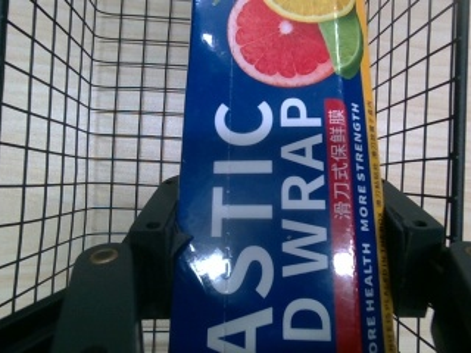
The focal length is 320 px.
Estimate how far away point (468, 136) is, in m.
0.193
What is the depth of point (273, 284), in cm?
6.9
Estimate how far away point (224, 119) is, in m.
0.078
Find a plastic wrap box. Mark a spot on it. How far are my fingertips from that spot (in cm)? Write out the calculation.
Where the fingertips would meet: at (268, 197), depth ≈ 11.4 cm
Plastic wrap box: at (271, 191), depth ≈ 7.4 cm
Ahead = object depth - fingertip depth = 7.4 - 11.4 = -4.0 cm
Right of the fingertips ≈ -0.3 cm
Down from the fingertips ≈ -0.4 cm
Total distance = √(ahead² + right² + down²) = √((-4.0)² + (-0.3)² + (-0.4)²) = 4.0 cm
